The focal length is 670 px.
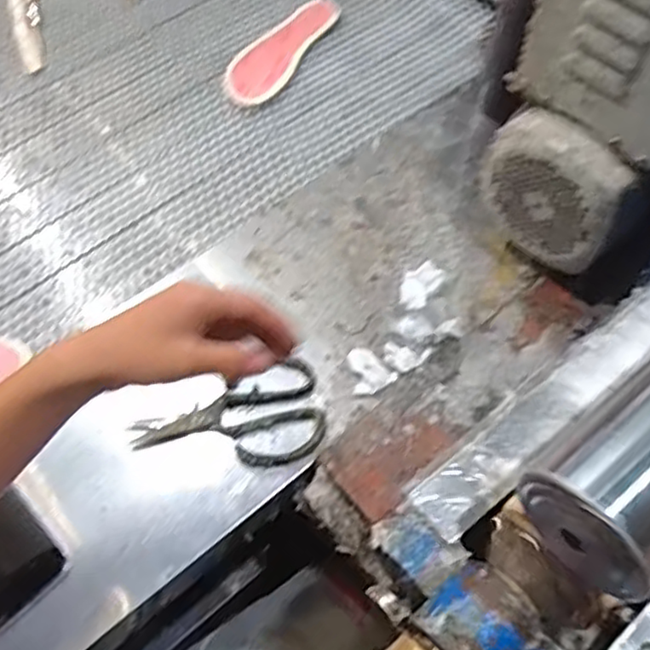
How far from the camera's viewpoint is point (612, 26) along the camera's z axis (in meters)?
0.49

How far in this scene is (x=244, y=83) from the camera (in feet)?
2.86

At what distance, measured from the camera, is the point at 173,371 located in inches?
17.04

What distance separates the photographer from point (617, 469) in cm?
24.1

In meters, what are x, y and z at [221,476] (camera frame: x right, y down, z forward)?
(-0.091, 0.133, 0.589)

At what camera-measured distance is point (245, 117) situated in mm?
849

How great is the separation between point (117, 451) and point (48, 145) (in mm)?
449

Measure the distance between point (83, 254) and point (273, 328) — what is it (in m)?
0.39

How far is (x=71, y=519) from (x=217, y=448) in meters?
0.14

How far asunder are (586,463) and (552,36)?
0.41 metres

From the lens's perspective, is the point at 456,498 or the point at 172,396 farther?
the point at 172,396

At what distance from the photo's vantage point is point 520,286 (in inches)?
26.51

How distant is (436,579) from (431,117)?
0.63 metres

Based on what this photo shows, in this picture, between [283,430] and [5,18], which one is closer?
[283,430]

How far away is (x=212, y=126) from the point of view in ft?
2.77

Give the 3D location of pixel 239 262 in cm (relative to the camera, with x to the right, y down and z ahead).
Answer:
(-8.9, -6.5, 69.5)

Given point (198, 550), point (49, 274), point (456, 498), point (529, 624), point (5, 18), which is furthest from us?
point (5, 18)

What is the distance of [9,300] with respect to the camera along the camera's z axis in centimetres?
71.8

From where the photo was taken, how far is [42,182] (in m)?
0.81

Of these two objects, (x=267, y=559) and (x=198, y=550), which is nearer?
(x=198, y=550)

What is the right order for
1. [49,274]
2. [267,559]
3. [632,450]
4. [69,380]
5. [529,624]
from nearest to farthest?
[632,450] < [529,624] < [69,380] < [49,274] < [267,559]

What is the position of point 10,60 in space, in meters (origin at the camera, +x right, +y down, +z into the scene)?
(-0.435, -0.367, 0.901)

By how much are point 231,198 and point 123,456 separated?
1.104ft
